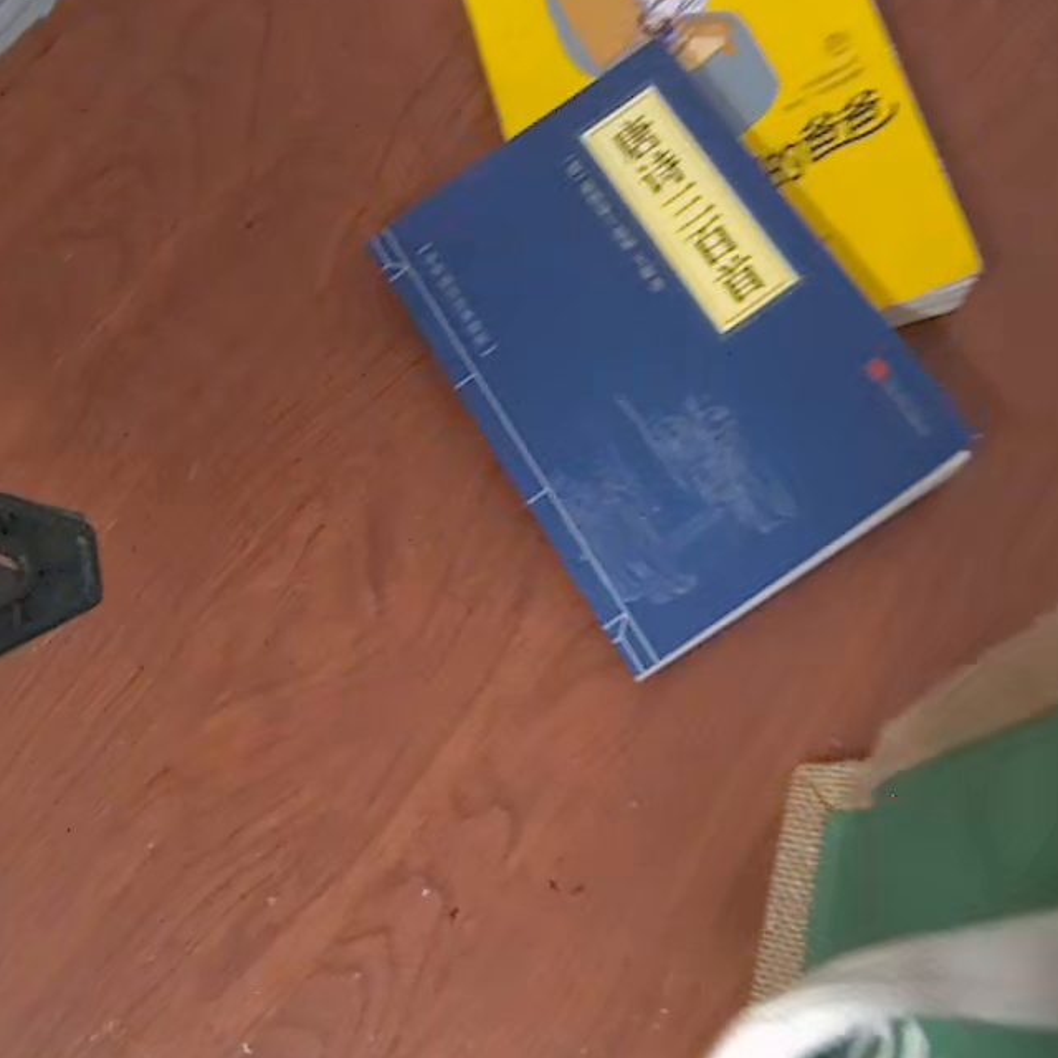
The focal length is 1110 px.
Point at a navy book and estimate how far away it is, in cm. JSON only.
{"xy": [665, 379], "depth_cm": 38.3}
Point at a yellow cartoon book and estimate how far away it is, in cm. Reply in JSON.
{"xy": [726, 4], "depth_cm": 42.9}
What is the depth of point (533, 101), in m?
0.424
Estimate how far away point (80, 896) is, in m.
0.375
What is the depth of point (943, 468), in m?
0.359
